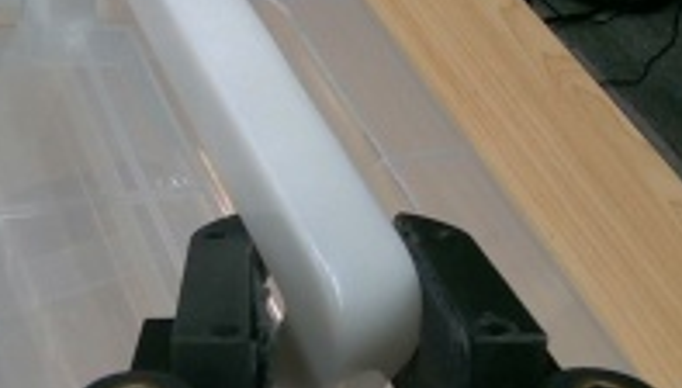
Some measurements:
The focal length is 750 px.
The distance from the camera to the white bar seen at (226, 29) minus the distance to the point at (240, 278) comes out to 3.4 cm.
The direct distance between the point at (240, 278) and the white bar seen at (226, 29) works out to 5.0 cm.
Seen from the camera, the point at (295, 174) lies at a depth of 10.0 cm.
